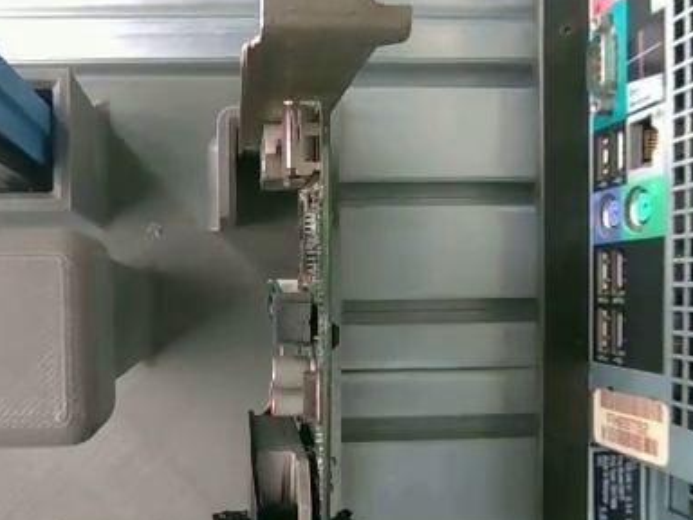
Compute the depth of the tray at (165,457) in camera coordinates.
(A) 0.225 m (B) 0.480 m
(A) 0.225 m
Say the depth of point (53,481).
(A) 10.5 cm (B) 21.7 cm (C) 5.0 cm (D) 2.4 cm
(B) 21.7 cm
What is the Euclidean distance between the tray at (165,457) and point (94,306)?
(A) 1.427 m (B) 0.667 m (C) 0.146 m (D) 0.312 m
(C) 0.146 m
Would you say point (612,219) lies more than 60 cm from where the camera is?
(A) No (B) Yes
(A) No
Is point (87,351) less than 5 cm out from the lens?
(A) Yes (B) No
(B) No
